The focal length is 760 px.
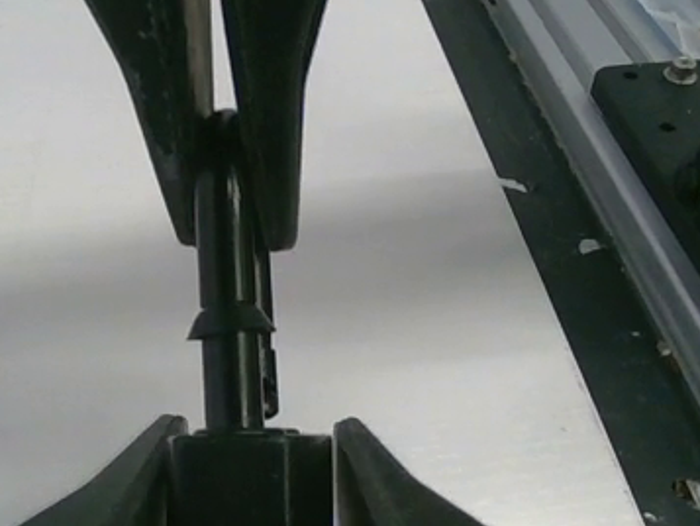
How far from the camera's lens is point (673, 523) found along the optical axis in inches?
8.96

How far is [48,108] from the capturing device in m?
0.354

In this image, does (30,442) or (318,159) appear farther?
(318,159)

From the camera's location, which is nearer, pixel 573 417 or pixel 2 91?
pixel 573 417

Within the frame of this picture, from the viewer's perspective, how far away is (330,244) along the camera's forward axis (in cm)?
28.9

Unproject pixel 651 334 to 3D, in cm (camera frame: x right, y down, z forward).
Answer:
(10.7, 2.6, 28.2)

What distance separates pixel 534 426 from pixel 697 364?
68 millimetres

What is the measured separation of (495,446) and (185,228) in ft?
0.448

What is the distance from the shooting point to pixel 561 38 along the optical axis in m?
0.403

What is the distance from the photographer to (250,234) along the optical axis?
11.9cm

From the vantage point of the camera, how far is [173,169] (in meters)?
0.117

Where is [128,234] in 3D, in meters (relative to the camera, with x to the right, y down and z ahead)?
(-0.086, -0.011, 0.291)

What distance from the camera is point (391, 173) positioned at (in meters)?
0.321

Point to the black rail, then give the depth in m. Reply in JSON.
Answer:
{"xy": [663, 228], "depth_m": 0.295}

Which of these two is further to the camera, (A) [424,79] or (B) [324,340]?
(A) [424,79]

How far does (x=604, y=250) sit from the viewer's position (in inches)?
12.32

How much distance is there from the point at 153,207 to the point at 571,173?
0.595 feet

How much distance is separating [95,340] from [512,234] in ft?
0.516
